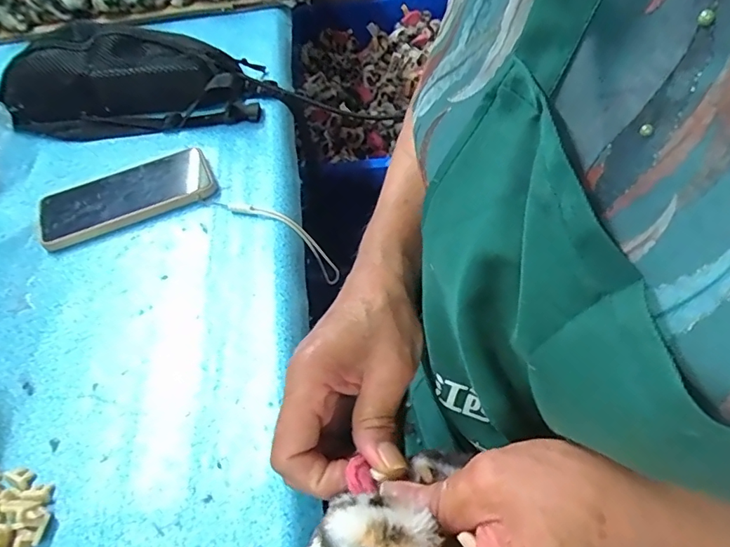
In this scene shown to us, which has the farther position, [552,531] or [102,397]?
[102,397]

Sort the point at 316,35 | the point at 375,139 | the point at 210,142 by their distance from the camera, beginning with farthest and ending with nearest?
the point at 316,35
the point at 375,139
the point at 210,142

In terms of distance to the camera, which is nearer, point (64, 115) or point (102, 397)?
point (102, 397)

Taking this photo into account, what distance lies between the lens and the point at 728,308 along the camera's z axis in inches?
5.20

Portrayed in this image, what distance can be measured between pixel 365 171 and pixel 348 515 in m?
0.61

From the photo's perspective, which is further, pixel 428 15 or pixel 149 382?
pixel 428 15

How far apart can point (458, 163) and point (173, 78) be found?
461mm

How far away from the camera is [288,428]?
236 mm

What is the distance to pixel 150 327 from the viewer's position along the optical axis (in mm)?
393

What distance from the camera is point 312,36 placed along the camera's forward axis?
3.655 feet

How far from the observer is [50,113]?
554 millimetres

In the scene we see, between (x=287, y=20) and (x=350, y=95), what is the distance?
0.27 meters

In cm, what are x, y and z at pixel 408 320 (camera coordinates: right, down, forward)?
(2.4, 2.6, 26.5)

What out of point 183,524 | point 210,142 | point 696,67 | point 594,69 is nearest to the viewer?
point 696,67

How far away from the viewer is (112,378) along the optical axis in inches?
14.42

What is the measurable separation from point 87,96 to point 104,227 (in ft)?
0.62

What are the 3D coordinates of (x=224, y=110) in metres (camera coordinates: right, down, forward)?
(-0.167, -0.194, 0.580)

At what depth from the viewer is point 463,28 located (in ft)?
0.73

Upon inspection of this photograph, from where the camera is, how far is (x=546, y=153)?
0.548ft

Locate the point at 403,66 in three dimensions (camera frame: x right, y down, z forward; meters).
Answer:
(0.082, -0.444, 1.038)

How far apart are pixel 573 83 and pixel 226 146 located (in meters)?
0.44

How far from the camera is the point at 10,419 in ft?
1.16

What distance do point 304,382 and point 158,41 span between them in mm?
494
